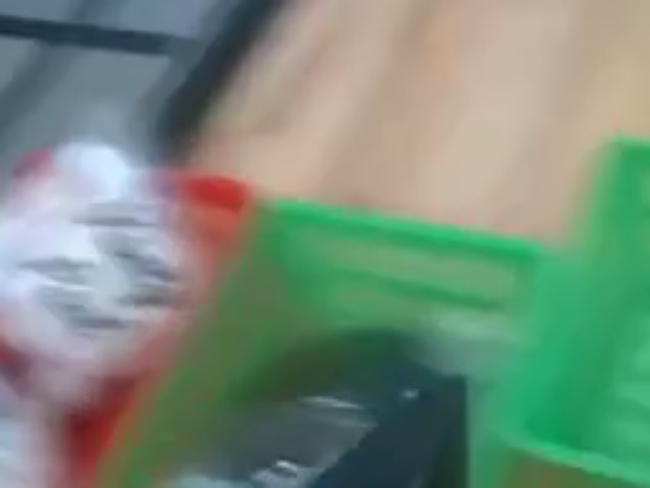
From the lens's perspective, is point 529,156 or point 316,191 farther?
point 316,191

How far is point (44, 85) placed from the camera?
2067 millimetres

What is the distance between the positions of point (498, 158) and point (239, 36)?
16.8 cm

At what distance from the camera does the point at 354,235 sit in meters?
0.284

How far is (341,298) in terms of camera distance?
314mm

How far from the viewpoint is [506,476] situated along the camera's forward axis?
0.694ft

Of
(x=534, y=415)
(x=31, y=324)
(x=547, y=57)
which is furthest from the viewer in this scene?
(x=547, y=57)

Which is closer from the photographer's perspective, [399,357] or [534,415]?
[534,415]

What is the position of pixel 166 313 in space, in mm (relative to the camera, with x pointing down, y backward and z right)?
(25, -314, -55)

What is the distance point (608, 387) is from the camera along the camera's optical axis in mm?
264

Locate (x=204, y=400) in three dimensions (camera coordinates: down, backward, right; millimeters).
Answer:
(52, -285, -38)

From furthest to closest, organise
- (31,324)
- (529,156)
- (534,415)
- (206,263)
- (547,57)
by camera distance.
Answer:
(547,57) → (529,156) → (31,324) → (206,263) → (534,415)

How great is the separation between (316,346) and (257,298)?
0.091ft

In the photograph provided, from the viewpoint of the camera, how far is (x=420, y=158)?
0.363m

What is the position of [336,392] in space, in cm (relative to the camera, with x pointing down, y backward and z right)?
(4.9, -27.3, 0.5)

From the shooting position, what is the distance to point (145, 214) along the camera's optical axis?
1.004 ft

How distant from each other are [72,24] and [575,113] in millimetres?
2020

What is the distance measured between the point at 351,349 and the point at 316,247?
0.125ft

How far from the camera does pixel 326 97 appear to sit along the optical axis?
16.04 inches

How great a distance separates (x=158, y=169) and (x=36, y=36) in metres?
2.041

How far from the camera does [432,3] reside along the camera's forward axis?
0.421m

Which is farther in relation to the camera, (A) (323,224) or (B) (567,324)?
(A) (323,224)

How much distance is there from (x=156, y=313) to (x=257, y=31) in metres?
0.197
